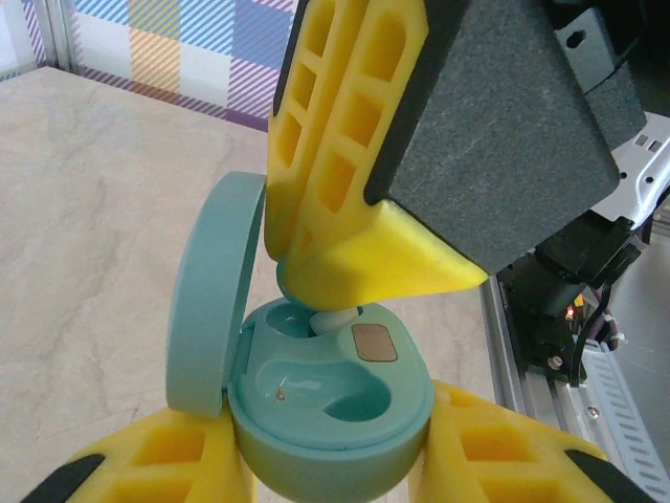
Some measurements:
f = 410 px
<question>Say how far the spot at pixel (579,361) is from the spot at pixel (47,466). Measure in centimetres. Leave out the unit.</question>
<answer>45.2</answer>
<question>The spot at pixel (32,468) and the spot at pixel (133,62): which of them is farther from the lens?</question>
<answer>spot at pixel (133,62)</answer>
<question>How far are the spot at pixel (638,407) and the spot at pixel (133,62) from each other? Measure in centimetres. Leave out the unit.</question>
<answer>86.1</answer>
<question>Is the spot at pixel (42,344) further away from the camera than the spot at pixel (579,361)?</question>
<answer>No</answer>
<question>Estimate the camera's range to the spot at pixel (47,466). Measure in centimetres. Leave out the unit.</question>
<answer>25.0</answer>
